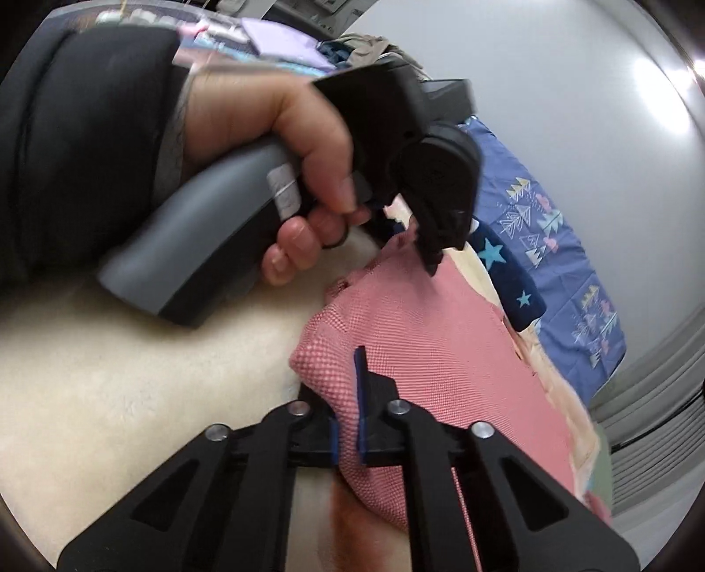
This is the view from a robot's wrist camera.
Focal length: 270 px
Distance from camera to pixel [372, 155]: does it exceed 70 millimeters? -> Yep.
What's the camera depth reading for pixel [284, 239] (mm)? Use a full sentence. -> The camera is separated from pixel [284, 239] by 94 millimeters.
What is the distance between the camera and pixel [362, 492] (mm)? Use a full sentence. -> Pixel [362, 492] sits 76 millimeters from the camera.
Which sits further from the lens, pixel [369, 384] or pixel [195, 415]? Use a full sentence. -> Comparing pixel [195, 415] with pixel [369, 384], the object at greater depth is pixel [369, 384].
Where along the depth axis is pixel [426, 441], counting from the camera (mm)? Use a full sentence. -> By my estimate, pixel [426, 441] is 63 millimeters from the camera.
